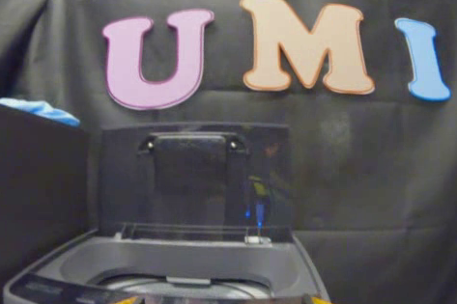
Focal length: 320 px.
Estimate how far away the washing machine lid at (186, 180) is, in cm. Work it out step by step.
Actual span ≈ 40.2 cm
Opposite edges: (99, 180), (290, 182)
Apparent span = √((290 − 99)² + (182 − 180)²) = 191 px
Distance from the camera = focal length × actual span ÷ apparent span = 320 × 40.2 ÷ 191 = 67.4 cm
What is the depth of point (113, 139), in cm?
63.7
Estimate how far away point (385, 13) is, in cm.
76.4
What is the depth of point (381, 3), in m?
0.765
